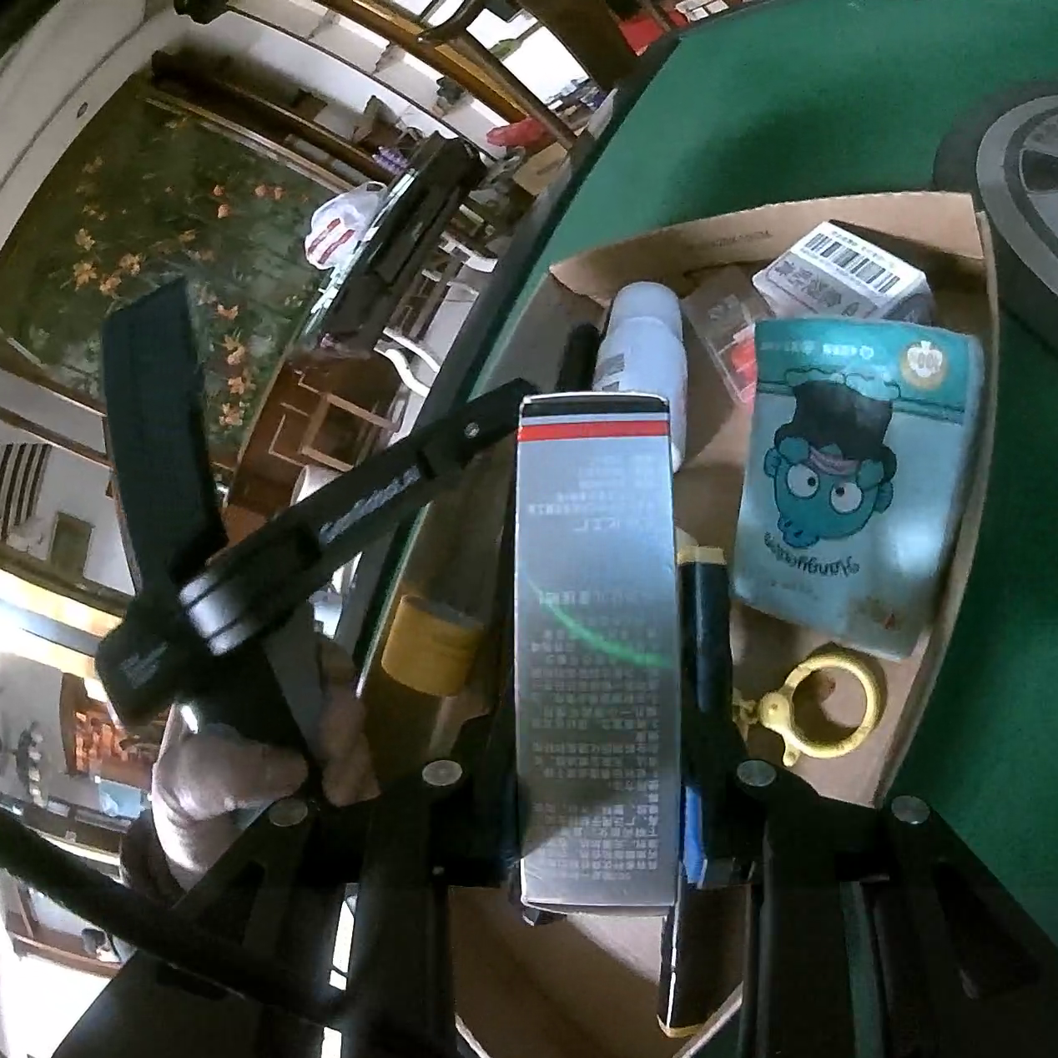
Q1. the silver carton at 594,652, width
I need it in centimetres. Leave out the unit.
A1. 2.9

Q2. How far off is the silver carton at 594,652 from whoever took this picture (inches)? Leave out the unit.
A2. 3.5

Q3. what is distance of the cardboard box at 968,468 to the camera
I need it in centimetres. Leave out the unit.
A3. 7.2

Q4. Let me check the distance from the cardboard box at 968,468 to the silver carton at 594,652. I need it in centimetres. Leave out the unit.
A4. 7.5

